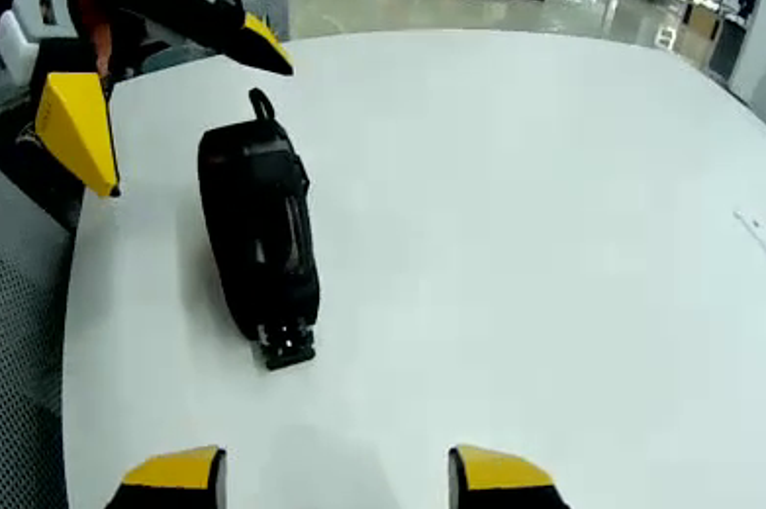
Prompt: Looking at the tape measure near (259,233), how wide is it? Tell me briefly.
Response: The tape measure near (259,233) is roughly 4.5 cm across.

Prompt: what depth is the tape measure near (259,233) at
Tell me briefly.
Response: The tape measure near (259,233) sits 17.1 cm from the camera.

